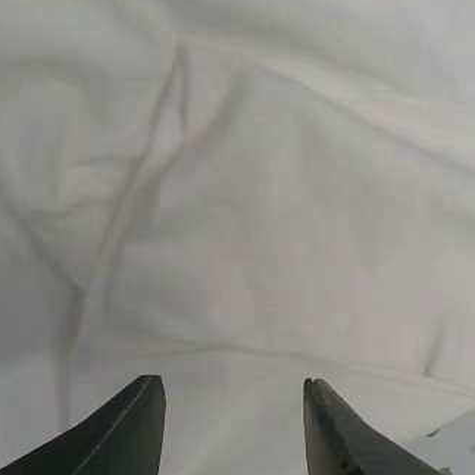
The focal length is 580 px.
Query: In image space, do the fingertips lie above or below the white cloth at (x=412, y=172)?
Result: below
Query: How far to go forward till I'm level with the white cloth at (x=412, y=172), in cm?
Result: approximately 9.8 cm
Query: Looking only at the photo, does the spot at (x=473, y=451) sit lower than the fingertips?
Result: yes
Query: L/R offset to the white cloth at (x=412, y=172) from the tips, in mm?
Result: right: 65 mm
